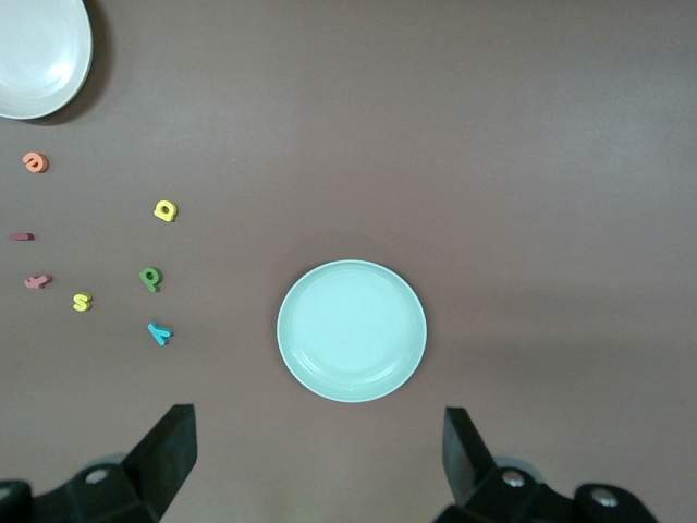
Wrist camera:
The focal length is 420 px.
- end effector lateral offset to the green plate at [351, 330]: 0.015 m right
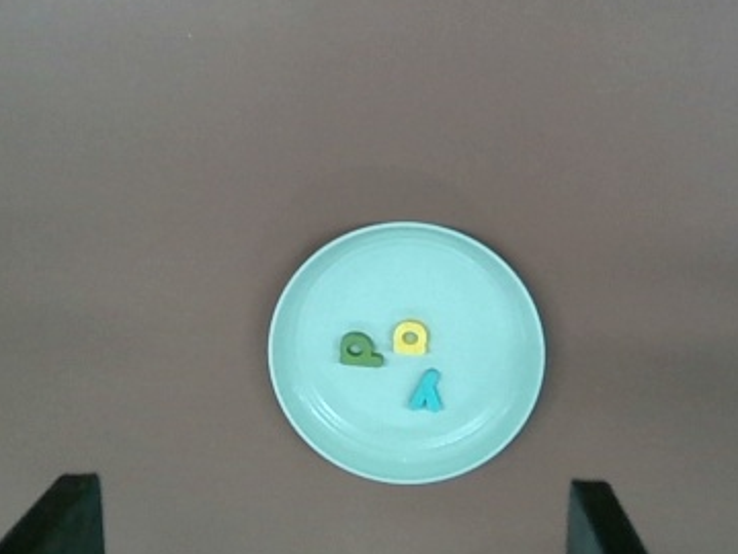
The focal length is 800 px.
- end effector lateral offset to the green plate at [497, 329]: 0.090 m right
